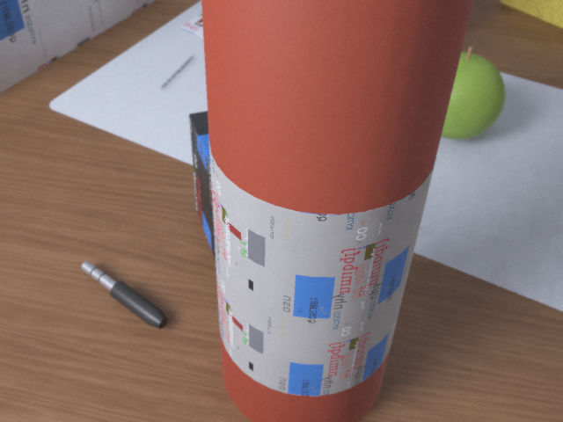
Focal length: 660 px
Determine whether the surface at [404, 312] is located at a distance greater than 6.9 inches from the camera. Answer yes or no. yes
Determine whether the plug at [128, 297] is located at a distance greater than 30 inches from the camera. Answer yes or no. no
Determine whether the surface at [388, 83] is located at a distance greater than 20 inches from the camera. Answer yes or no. no
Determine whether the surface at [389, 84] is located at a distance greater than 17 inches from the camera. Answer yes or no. no
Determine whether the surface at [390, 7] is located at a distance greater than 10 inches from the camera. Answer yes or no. no
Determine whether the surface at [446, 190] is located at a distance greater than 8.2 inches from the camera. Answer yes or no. yes
